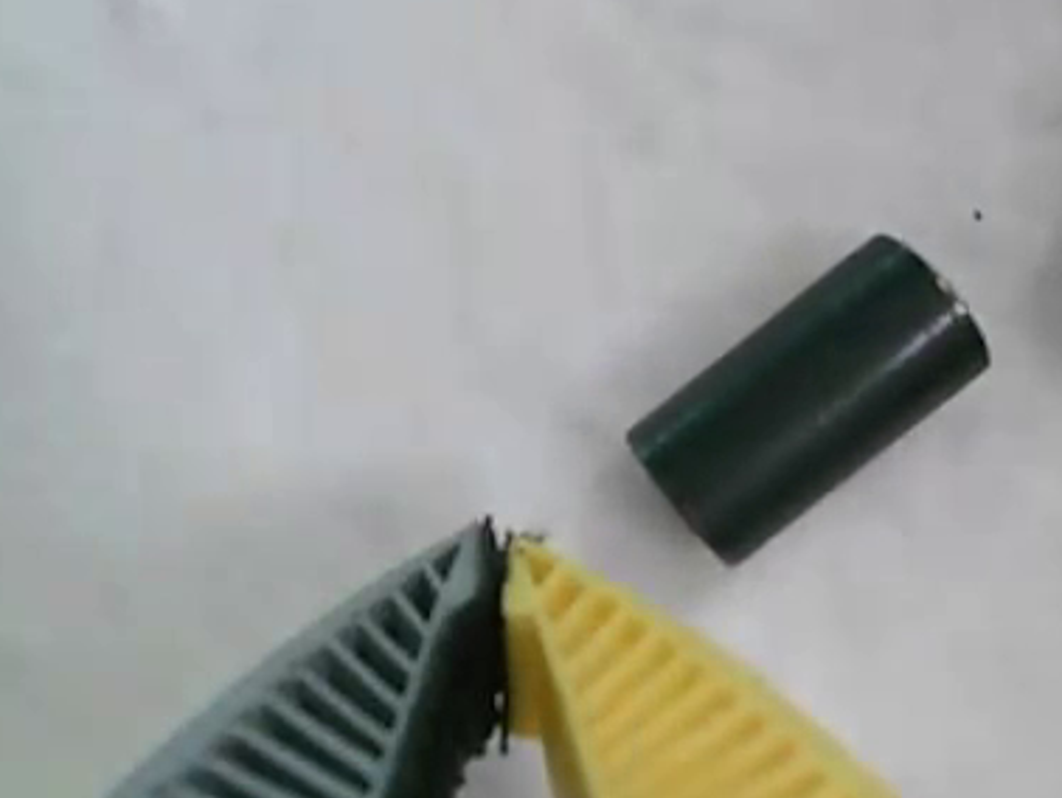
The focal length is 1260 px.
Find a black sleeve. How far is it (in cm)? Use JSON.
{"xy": [804, 400], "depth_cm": 13.6}
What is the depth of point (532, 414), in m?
0.148
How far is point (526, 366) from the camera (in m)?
0.148
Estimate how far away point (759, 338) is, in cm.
14.3
